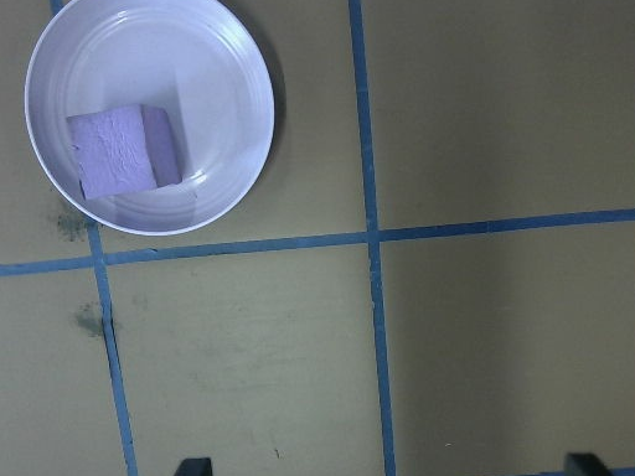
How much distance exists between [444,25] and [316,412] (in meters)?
0.347

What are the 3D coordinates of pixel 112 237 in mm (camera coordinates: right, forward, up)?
(-176, 502, 0)

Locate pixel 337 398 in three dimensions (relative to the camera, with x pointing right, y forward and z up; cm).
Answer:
(1.8, 51.0, -14.4)

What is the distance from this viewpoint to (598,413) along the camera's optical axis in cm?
49.6

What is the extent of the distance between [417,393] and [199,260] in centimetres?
22.5

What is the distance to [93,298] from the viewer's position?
0.511m

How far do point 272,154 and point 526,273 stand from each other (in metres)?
0.238

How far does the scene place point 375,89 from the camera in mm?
470

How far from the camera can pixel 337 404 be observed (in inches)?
20.11

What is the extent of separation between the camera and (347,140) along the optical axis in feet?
1.565

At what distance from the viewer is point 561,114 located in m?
0.462

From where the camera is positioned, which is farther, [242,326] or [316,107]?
[242,326]

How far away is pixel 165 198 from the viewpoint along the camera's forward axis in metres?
0.487

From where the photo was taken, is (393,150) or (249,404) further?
(249,404)

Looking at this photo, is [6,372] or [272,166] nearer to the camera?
[272,166]

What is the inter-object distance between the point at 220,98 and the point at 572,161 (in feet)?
0.965

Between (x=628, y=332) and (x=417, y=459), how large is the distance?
21.7 centimetres

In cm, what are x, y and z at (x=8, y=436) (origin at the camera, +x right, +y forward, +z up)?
(-28.6, 53.6, -18.4)

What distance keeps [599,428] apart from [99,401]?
452mm

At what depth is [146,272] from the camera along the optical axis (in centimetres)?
50.4

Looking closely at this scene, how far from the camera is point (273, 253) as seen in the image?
0.495 meters
